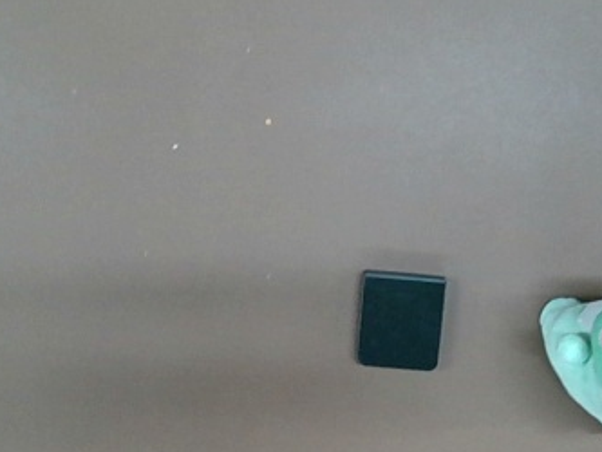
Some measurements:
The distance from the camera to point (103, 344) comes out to 25 inches.
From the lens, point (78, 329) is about 25 inches away.
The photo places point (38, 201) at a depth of 25 inches.
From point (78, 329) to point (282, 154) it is 10 inches.
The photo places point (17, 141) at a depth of 25 inches.
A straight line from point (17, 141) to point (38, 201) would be 2 inches long.
